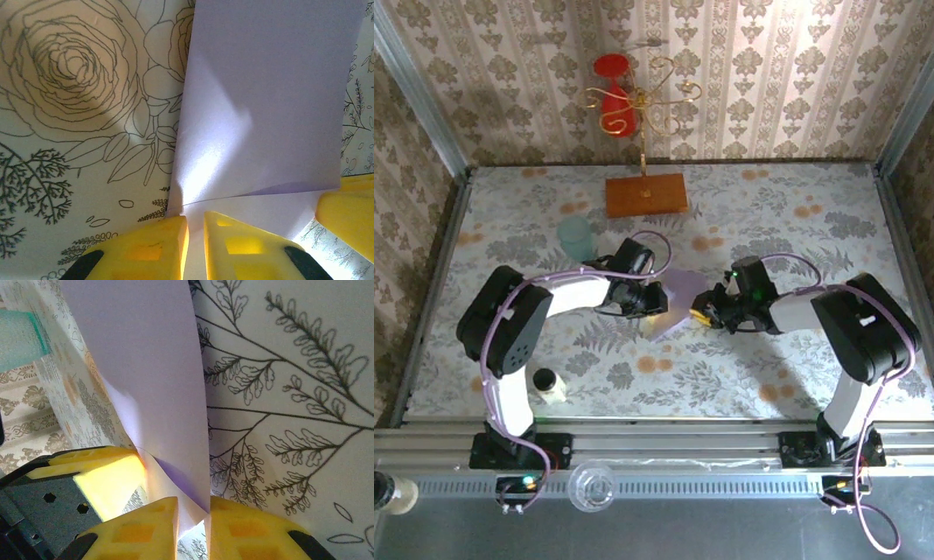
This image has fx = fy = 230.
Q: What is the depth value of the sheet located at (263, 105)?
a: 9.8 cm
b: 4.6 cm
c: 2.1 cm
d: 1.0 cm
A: a
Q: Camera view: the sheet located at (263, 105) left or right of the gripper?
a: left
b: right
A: b
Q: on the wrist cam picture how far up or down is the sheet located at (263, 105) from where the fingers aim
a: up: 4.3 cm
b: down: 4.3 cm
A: a
